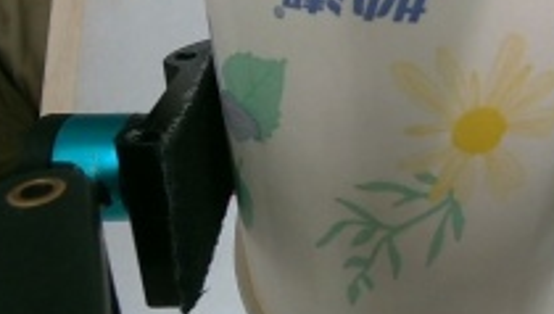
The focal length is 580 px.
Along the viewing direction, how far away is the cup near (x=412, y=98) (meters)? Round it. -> 0.07m
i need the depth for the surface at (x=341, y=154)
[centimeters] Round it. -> 8cm
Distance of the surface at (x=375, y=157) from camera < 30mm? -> no
